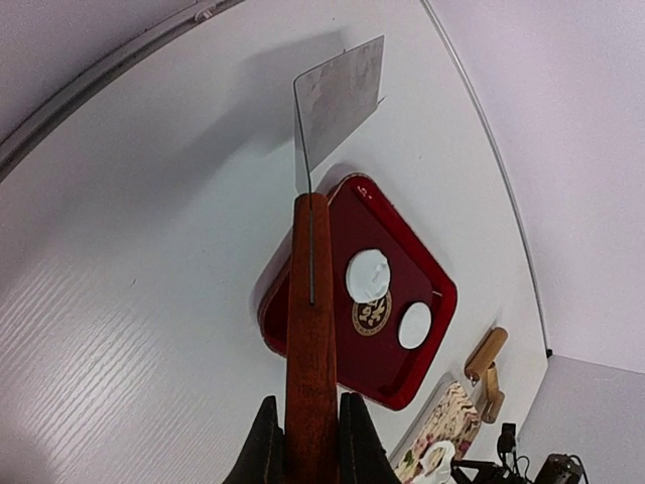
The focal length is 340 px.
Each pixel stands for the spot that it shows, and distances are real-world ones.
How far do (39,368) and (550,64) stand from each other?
641 mm

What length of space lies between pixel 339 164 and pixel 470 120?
263 millimetres

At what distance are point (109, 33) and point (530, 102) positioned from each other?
53.6cm

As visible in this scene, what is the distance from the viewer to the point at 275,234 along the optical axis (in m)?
0.269

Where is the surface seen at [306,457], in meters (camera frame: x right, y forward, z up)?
(-0.002, 0.068, -0.051)

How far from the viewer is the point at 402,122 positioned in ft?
1.160

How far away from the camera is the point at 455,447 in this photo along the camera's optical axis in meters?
0.483

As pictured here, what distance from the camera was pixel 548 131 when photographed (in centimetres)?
43.8

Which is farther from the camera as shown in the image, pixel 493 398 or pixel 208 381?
pixel 493 398

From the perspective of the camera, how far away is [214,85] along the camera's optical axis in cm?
23.1

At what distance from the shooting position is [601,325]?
63.4 centimetres

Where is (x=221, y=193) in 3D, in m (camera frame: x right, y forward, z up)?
(-0.067, 0.241, 0.031)

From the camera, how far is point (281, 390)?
280 millimetres

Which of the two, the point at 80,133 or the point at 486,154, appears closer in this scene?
the point at 80,133

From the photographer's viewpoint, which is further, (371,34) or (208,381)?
(371,34)

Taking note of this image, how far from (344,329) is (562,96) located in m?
0.448

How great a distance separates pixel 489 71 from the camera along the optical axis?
1.427 ft
